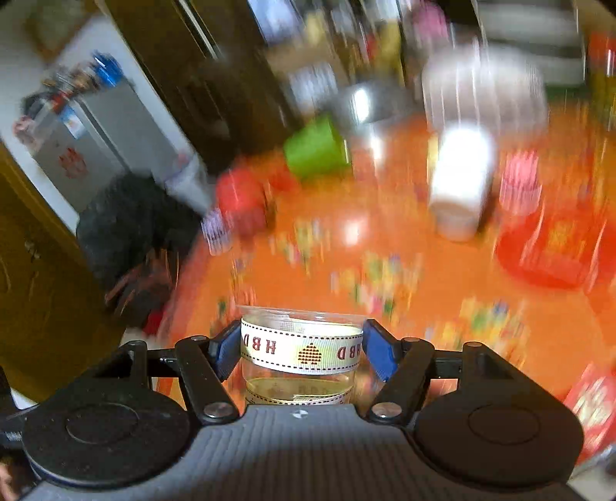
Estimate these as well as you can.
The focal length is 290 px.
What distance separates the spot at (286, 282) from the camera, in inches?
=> Approximately 12.2 inches.
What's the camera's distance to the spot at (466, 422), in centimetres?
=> Looks like 4.6 centimetres.
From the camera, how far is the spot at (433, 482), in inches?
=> That's 1.3 inches.
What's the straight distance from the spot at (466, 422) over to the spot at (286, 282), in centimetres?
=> Somewhere around 26.9 centimetres.
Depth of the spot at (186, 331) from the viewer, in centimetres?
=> 32.4 centimetres from the camera.
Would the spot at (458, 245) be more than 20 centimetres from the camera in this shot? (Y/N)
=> Y.
